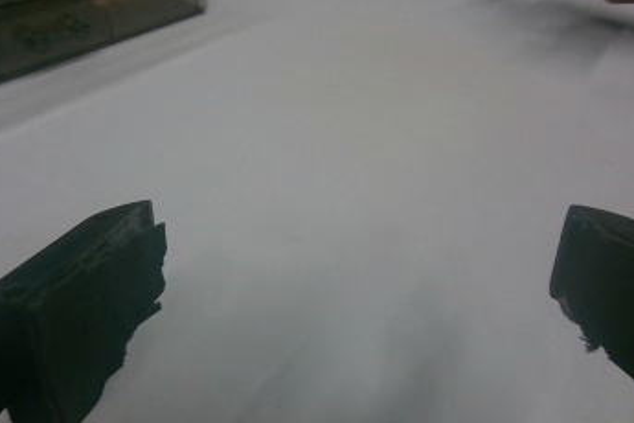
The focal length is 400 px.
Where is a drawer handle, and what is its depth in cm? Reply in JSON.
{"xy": [70, 28], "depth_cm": 23.6}
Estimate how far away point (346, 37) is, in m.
0.31
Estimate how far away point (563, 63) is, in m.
0.32
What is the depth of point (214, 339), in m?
0.14
